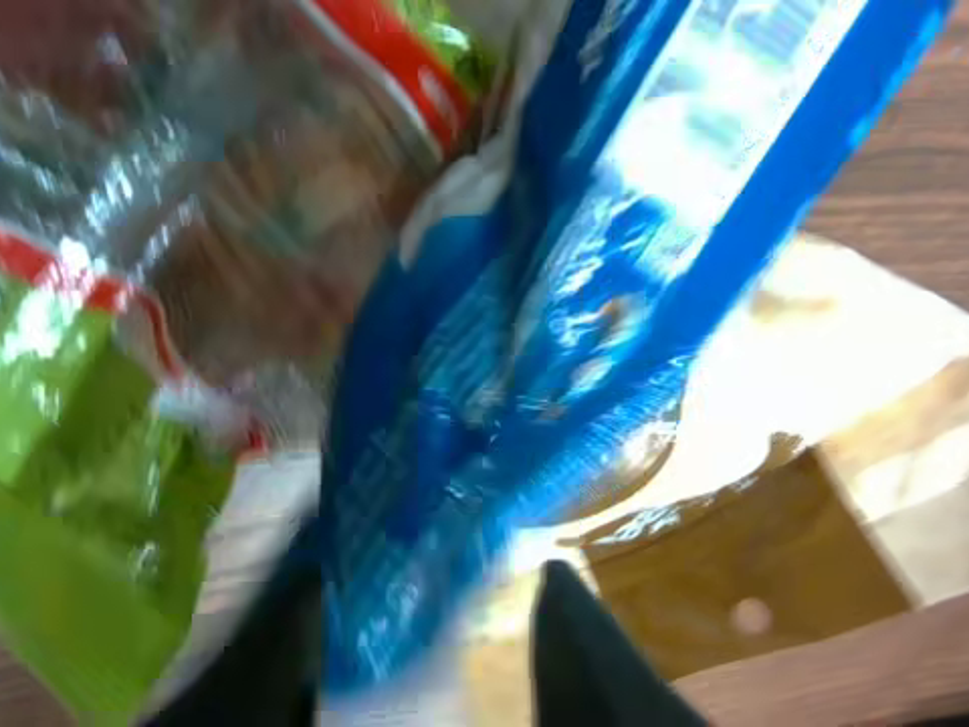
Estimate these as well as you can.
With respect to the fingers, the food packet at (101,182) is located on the left.
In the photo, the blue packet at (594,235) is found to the right of the gripper.
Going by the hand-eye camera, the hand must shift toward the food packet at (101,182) up.
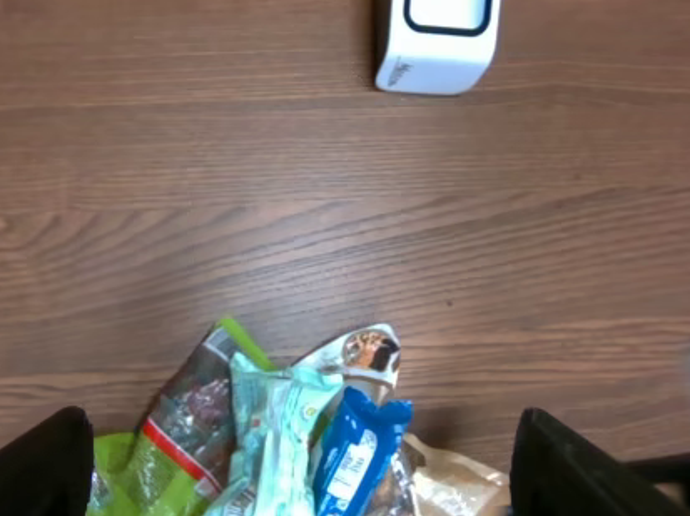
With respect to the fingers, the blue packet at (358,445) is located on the right.
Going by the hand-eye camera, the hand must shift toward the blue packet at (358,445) down.
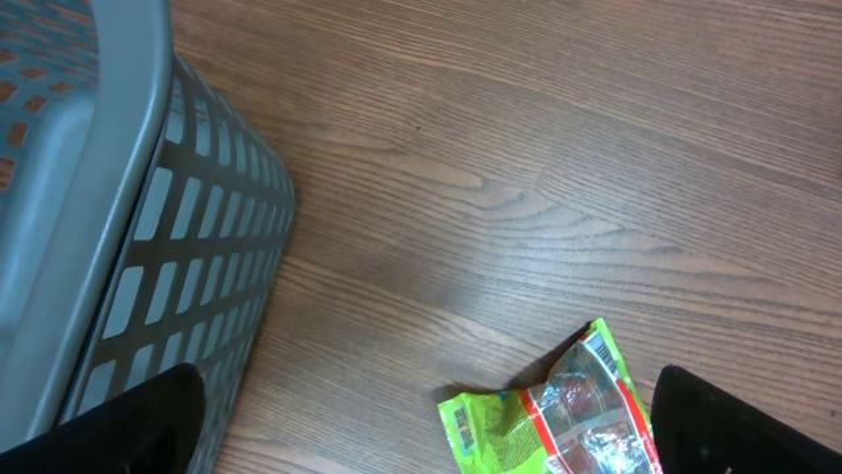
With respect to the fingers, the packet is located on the right.
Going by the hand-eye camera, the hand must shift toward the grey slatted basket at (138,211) up.
